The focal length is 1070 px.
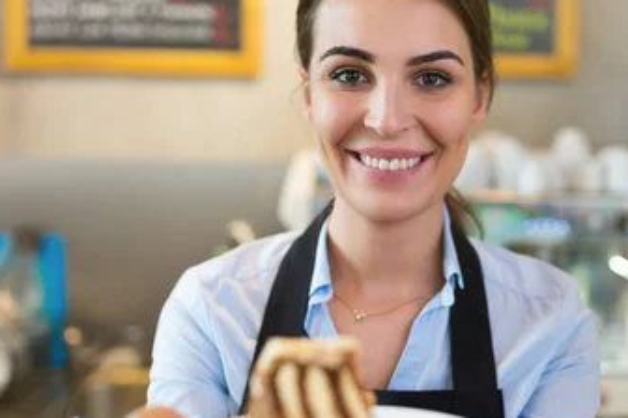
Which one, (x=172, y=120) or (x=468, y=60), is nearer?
(x=468, y=60)

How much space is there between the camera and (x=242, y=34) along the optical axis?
248 centimetres

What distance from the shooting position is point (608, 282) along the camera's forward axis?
81.4 inches

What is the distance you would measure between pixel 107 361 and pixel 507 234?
836mm

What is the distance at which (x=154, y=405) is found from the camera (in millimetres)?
867

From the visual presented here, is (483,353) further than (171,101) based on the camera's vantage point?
No

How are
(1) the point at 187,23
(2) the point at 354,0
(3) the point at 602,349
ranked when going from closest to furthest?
(2) the point at 354,0 → (3) the point at 602,349 → (1) the point at 187,23

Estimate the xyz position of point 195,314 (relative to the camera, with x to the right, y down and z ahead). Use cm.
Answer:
(-11, 10, 99)

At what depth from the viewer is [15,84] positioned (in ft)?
8.27

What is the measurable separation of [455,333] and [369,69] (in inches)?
10.6

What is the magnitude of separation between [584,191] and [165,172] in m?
1.00

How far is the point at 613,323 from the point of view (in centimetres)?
206

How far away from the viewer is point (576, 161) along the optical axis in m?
2.13

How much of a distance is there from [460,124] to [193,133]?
1681 millimetres

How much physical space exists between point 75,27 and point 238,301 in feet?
5.29

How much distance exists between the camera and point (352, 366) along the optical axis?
824 mm

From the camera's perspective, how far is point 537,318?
1.01 meters

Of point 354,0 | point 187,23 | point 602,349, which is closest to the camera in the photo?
point 354,0

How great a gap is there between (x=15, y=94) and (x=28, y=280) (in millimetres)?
446

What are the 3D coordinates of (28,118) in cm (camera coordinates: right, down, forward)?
(-65, -21, 252)

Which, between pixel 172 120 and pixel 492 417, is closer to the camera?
pixel 492 417

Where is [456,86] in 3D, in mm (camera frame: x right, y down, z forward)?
(120, -102, 892)

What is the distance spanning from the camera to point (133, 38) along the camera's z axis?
2483mm
